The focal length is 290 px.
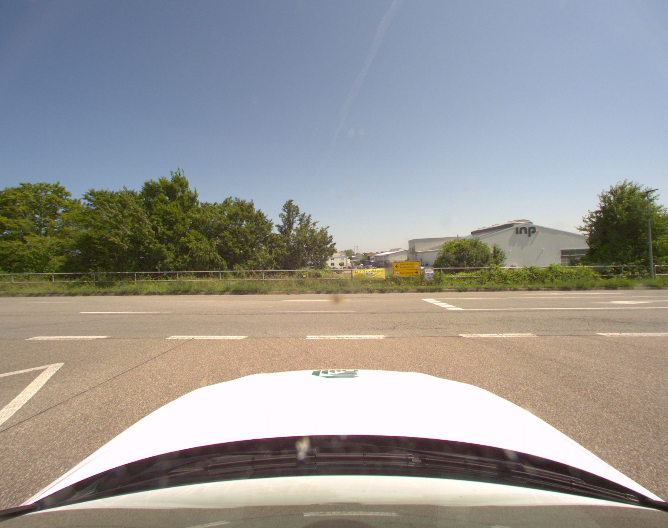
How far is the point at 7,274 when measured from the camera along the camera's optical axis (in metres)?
20.0

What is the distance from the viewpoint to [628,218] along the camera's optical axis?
19203 mm

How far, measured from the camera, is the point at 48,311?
32.7ft

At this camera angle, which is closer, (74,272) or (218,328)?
(218,328)

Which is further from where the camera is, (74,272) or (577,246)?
(577,246)

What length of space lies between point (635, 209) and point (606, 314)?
56.3ft

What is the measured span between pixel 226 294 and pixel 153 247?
27.9 feet

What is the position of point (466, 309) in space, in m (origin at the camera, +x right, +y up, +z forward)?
(4.24, -1.44, 9.20)

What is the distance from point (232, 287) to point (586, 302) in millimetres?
16287

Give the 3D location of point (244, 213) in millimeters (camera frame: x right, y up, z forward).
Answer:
(-7179, 3974, 22634)

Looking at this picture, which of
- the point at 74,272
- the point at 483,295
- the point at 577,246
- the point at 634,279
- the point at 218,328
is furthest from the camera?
the point at 577,246

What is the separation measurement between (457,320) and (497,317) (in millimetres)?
1312

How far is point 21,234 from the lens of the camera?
74.4 feet

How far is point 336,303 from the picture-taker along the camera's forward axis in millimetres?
11305

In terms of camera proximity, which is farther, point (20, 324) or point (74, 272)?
point (74, 272)

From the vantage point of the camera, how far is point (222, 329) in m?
6.78

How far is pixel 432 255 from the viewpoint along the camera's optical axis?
57.4 metres

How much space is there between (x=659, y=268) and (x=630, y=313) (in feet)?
59.3

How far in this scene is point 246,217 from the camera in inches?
891

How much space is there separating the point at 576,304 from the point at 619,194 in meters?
16.3

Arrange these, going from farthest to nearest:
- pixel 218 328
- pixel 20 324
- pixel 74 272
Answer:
pixel 74 272 > pixel 20 324 > pixel 218 328

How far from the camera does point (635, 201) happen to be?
1931 cm

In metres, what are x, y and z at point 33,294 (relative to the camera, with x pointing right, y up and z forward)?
(-17.90, -1.80, 16.80)
